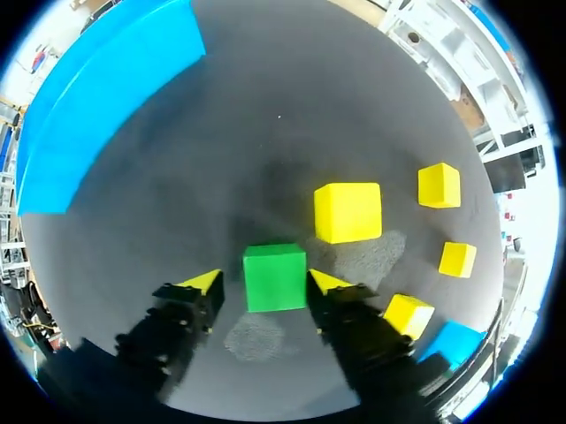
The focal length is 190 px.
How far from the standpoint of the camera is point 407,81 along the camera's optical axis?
11.8cm

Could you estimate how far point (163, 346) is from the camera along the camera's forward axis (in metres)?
0.04

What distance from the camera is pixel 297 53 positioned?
0.12 m

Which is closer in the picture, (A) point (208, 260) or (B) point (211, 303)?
(B) point (211, 303)

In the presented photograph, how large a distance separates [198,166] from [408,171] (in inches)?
5.82

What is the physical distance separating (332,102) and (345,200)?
78 millimetres

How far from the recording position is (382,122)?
11.4 centimetres

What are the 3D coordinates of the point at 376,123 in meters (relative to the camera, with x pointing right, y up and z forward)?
(0.077, 0.062, 0.114)

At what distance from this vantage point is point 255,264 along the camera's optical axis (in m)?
0.08

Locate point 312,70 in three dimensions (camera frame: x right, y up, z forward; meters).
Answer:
(0.031, 0.106, 0.114)

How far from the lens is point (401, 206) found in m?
0.11

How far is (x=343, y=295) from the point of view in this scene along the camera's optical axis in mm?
64

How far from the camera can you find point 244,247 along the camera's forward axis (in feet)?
0.35

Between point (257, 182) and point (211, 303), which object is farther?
point (257, 182)

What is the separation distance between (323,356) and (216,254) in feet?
0.36

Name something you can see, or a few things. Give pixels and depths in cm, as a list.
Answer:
- green cube [275,278]: 8.1 cm
- yellow cube [348,212]: 8.2 cm

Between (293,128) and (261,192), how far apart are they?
4.6cm
